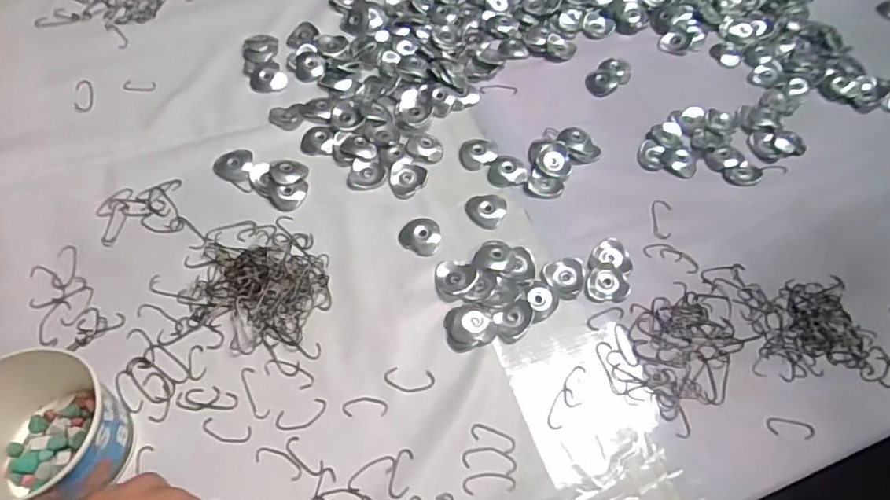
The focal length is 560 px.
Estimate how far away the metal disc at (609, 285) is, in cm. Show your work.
Endpoints: (584, 286), (629, 286)
Physical size ~ 3.8 cm
Apparent size = 629 - 584 = 45 px
Depth = focal length * physical size / apparent size = 560 * 3.8 / 45 = 47.3 cm
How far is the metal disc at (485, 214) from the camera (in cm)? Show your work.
Endpoints: (464, 210), (506, 210)
Physical size ~ 3.9 cm
Apparent size = 506 - 464 = 42 px
Depth = focal length * physical size / apparent size = 560 * 3.9 / 42 = 52.0 cm
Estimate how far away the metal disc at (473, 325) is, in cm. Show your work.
Endpoints: (444, 326), (496, 326)
Physical size ~ 4.3 cm
Apparent size = 496 - 444 = 52 px
Depth = focal length * physical size / apparent size = 560 * 4.3 / 52 = 46.3 cm
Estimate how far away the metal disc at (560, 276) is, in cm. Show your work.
Endpoints: (542, 276), (584, 276)
Physical size ~ 3.6 cm
Apparent size = 584 - 542 = 42 px
Depth = focal length * physical size / apparent size = 560 * 3.6 / 42 = 48.0 cm
